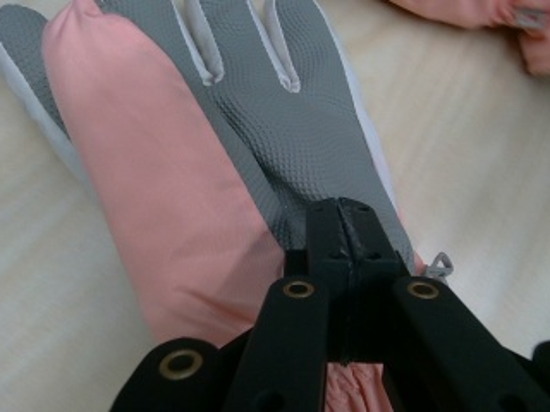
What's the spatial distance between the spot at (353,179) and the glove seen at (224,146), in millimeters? 46
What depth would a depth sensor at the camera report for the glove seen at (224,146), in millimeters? 120
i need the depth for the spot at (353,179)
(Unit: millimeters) 132
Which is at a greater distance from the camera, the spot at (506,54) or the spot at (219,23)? spot at (506,54)
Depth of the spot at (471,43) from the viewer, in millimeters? 190
